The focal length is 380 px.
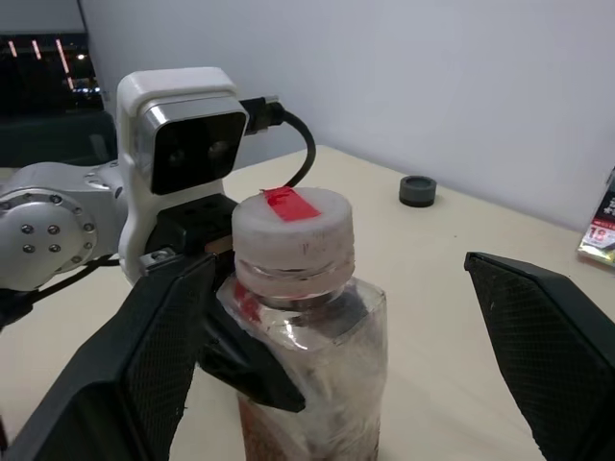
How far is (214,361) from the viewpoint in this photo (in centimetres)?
13.0

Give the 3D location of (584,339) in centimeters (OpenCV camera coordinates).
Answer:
(4.7, 1.8, 6.2)

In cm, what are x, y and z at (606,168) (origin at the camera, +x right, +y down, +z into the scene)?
(43.3, -8.8, 53.0)

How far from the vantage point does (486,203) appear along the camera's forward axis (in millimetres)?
657

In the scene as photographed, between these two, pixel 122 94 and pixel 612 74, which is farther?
pixel 612 74

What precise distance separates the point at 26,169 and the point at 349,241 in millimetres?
218

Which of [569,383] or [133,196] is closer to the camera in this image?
[569,383]

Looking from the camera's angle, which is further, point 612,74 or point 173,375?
point 612,74

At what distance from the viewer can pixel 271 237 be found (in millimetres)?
112

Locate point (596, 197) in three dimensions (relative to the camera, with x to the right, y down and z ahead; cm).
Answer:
(43.2, -4.9, 54.8)

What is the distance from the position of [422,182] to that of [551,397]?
62.7 centimetres

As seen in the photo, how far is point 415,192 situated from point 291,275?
22.28 inches

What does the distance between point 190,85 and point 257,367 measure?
0.112m

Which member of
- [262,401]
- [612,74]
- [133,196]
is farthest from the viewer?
[612,74]

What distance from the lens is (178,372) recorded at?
0.074 metres

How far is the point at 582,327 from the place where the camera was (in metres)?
0.064

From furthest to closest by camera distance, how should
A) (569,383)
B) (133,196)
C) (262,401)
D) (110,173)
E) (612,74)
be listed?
(612,74), (110,173), (133,196), (262,401), (569,383)

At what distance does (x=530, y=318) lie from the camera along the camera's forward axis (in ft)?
0.247

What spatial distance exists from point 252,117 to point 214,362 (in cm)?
10.9

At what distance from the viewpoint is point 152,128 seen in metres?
0.142

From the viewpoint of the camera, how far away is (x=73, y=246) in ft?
0.729

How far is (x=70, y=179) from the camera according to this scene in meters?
0.226
